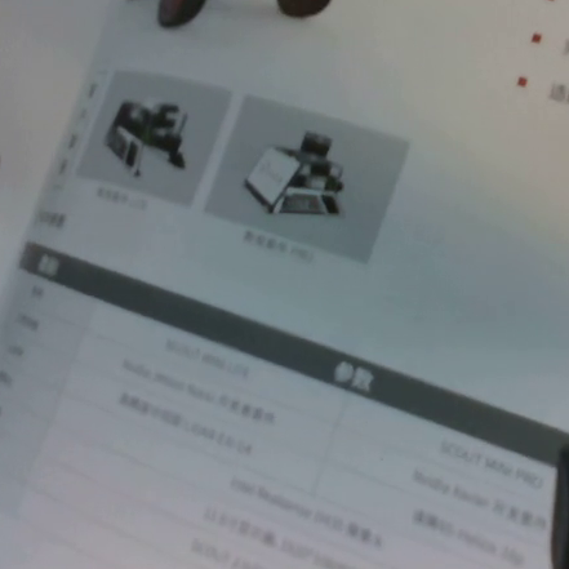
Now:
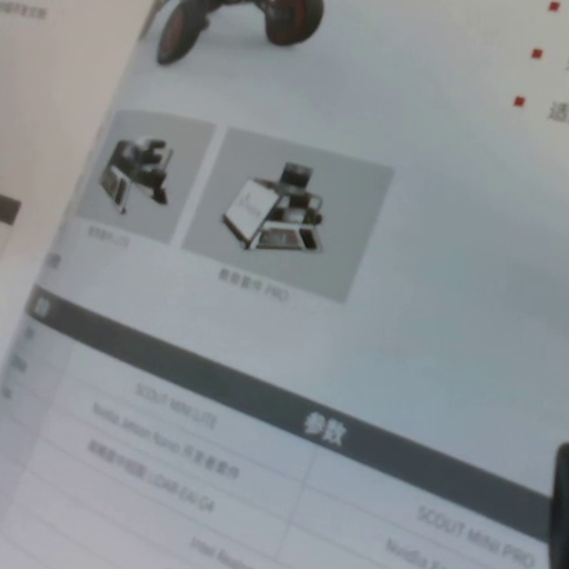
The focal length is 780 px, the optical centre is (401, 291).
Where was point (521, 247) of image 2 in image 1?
[499, 208]
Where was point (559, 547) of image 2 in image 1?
on the gripper
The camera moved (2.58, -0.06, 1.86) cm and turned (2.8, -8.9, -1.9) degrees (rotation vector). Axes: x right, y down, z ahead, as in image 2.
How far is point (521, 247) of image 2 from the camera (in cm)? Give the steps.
Same point in image 1: (499, 208)
Lens distortion: small
Corrected for the turn = (499, 208) rotated by (-2.8, 8.9, 1.9) degrees = (627, 250)
Shift in x = 627 − 521 = 106 px
Pixels from centre = 627 − 401 = 226 px
Depth = (focal length × move right − pixels from centre × move ahead) ÷ shift = (780 × 2.58 − 226 × 1.86) ÷ 106 = (2012.4 − 420.36) ÷ 106 = 1592.04 ÷ 106 = 15.0 cm
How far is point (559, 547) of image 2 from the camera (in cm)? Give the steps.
Same point in image 1: it moves with the camera, so can't triangulate
Depth by eye ≈ 8.6 cm
